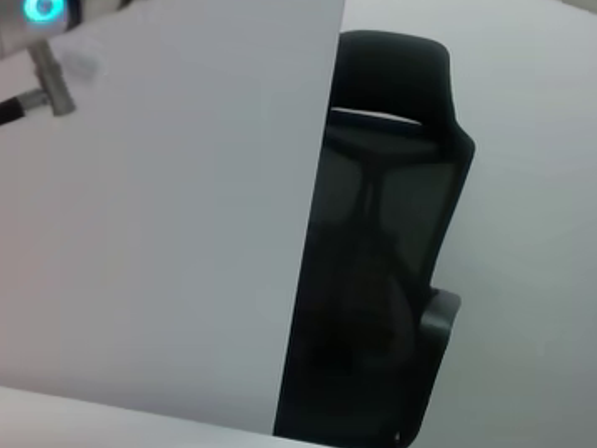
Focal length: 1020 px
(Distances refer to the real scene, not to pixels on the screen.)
**How long would a straight line from pixel (443, 376) to pixel (388, 183) be?**
Just about 0.66 m.

**How long would a straight line from pixel (425, 42) to pixel (556, 62) be?**
Just about 0.47 m.

**How long would a straight line from pixel (519, 430) to pixel (398, 174) be?**
Just about 0.87 m.

**What's the range from the camera to pixel (398, 174)?**
The depth is 2.31 m.

**Guess how far pixel (47, 358) is from the lens.**
It's about 0.85 m away.

